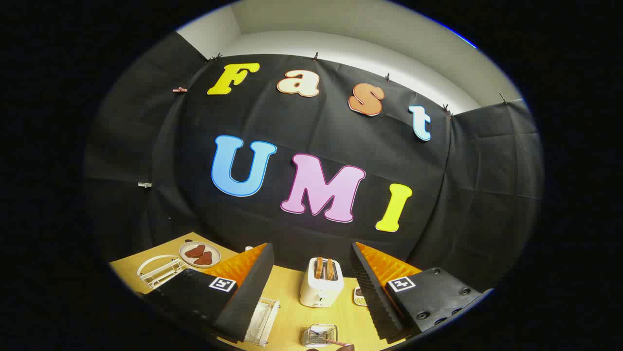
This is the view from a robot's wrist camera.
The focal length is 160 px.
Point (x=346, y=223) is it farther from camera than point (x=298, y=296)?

Yes

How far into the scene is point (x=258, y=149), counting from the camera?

~69.1 centimeters

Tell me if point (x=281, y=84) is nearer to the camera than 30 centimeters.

No

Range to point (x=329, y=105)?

~71.9 centimeters

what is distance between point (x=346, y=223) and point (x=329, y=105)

~68.0 centimeters

